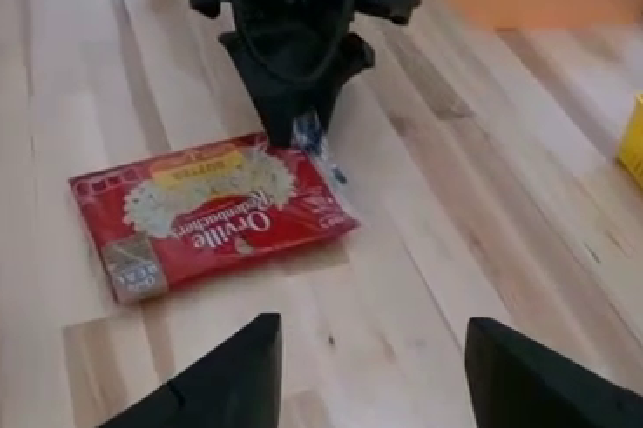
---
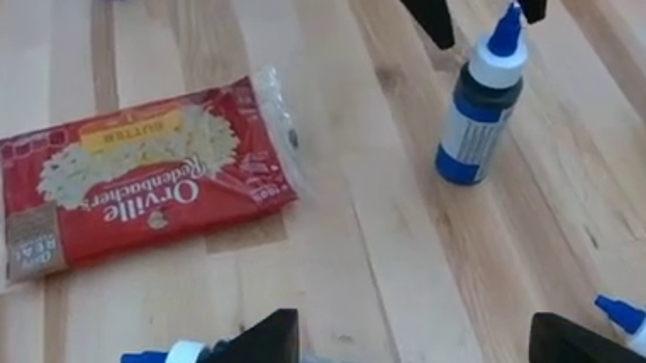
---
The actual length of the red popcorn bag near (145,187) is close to 17.3 cm.
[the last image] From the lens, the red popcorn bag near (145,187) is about 31.9 cm away.
